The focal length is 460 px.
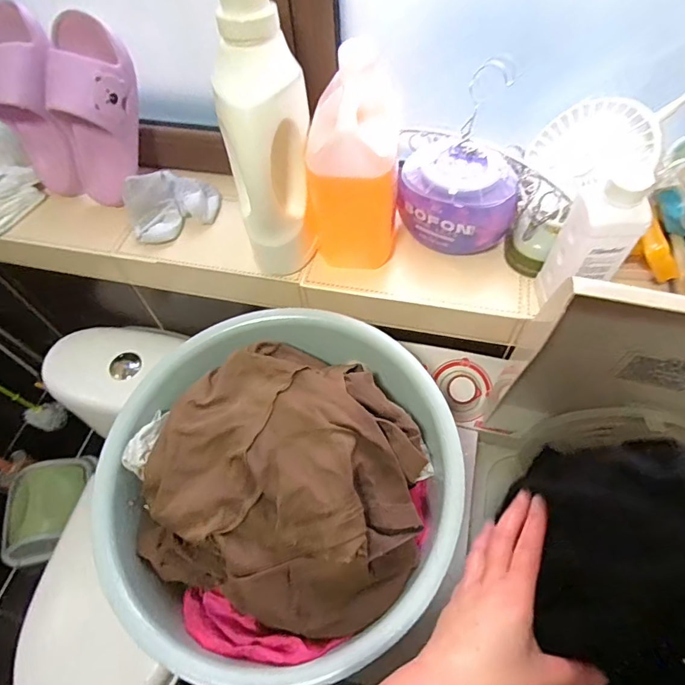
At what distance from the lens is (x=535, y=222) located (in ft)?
1.933

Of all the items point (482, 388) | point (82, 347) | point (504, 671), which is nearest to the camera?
point (504, 671)

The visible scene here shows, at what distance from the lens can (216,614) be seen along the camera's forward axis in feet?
1.524

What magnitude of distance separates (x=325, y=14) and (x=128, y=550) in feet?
2.132

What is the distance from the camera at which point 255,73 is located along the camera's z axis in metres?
0.489

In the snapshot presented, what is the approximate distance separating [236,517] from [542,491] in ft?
0.907

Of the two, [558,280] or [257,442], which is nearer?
[257,442]

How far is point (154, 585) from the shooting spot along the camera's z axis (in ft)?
1.588

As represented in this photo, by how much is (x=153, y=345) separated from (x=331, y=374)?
454mm

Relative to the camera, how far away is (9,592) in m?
1.379

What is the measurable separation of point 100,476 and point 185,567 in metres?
0.135

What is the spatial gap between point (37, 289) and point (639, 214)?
954 mm

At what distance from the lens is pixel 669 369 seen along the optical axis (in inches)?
18.82

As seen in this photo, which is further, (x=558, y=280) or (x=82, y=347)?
(x=82, y=347)

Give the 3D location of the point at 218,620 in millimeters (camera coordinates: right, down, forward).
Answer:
(-124, 278, 460)

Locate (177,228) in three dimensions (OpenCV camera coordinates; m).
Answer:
(-0.254, -0.175, 0.708)

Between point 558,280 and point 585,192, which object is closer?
point 585,192

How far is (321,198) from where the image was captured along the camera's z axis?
552mm

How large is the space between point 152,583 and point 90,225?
1.843 ft

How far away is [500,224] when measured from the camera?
61.1 centimetres

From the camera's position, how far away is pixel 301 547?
16.91 inches

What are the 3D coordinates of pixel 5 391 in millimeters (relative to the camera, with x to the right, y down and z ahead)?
(-849, 124, 1158)

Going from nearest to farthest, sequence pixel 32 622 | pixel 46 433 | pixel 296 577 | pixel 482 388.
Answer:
pixel 296 577 < pixel 482 388 < pixel 32 622 < pixel 46 433
